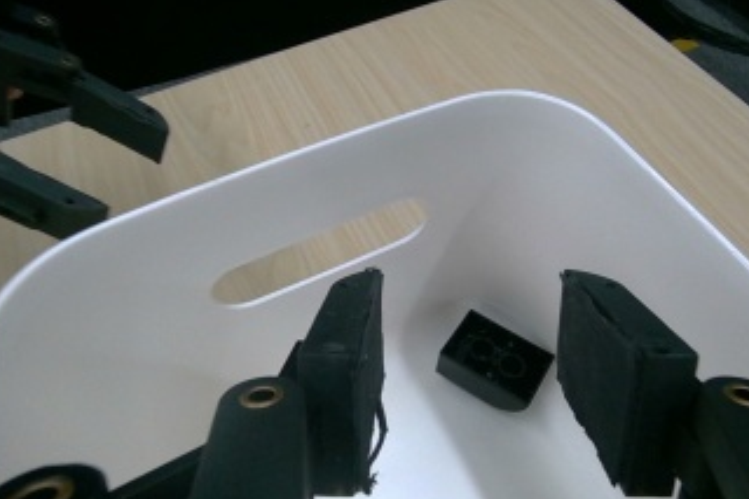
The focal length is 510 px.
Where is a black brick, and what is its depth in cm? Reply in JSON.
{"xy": [495, 361], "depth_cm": 23.8}
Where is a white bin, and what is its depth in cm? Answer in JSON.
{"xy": [661, 207], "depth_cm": 14.3}
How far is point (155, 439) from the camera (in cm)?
17.7
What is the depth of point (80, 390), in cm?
14.5
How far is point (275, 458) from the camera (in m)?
0.058
